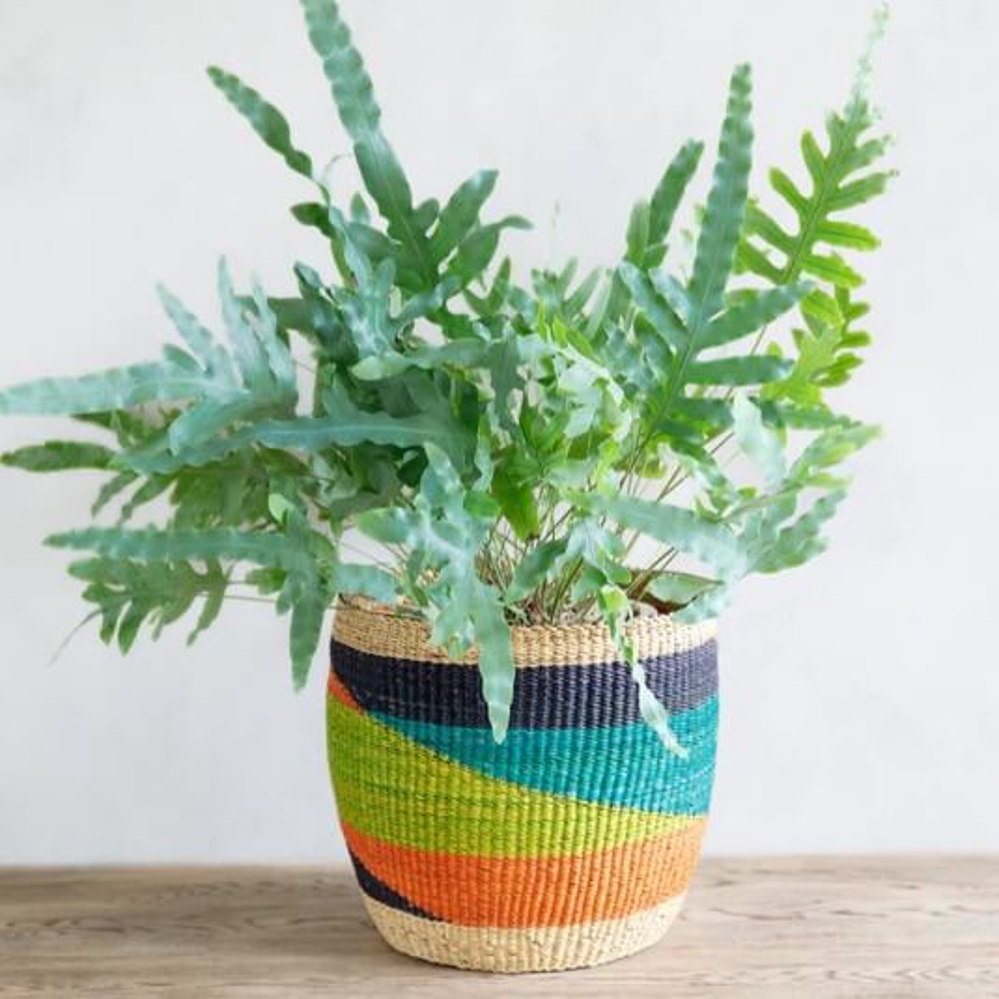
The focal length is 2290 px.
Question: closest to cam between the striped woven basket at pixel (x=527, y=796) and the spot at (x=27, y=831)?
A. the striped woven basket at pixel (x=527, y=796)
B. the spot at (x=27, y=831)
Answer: A

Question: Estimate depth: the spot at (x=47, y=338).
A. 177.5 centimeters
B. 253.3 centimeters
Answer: A

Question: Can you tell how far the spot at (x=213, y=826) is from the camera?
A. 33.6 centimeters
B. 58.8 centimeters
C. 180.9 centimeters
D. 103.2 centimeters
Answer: C

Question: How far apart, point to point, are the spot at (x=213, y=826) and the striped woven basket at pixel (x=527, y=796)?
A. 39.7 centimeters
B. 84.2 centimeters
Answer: A

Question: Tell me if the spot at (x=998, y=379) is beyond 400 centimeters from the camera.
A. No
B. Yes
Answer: A

